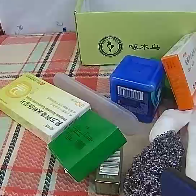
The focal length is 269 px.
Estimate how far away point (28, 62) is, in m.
0.444
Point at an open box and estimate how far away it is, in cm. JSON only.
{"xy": [159, 29], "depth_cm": 36.3}
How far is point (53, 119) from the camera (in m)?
0.304
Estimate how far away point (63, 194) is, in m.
0.247
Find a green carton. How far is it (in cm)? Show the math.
Pixel: (87, 145)
Opposite edges: (62, 164), (111, 123)
Span in the image = sqrt((111 - 62)^2 + (164 - 123)^2) = 64 px
True span ≈ 6.0 cm
Depth = focal length * true span / span in the image = 269 * 6.0 / 64 = 25.2 cm
